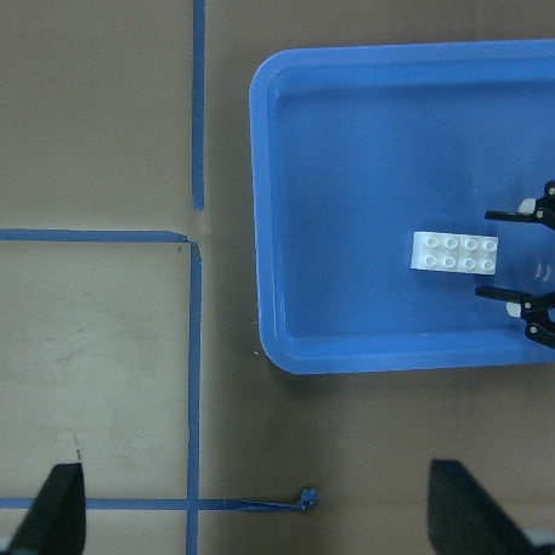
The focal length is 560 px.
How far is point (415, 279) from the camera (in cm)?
49.8
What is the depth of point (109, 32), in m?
0.484
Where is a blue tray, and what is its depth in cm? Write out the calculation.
Position in the image: (384, 142)
Endpoints: (424, 46), (437, 367)
Span in pixels = √((437 - 424)² + (367 - 46)²) = 321 px
Actual span ≈ 26.5 cm
Depth = focal length × actual span / span in pixels = 560 × 26.5 / 321 = 46.2 cm
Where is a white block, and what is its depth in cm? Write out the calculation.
Position in the image: (437, 251)
Endpoints: (413, 249), (495, 256)
Span in pixels = √((495 - 413)² + (256 - 249)²) = 82 px
Actual span ≈ 6.9 cm
Depth = focal length × actual span / span in pixels = 560 × 6.9 / 82 = 47.1 cm
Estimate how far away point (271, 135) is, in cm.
48.7
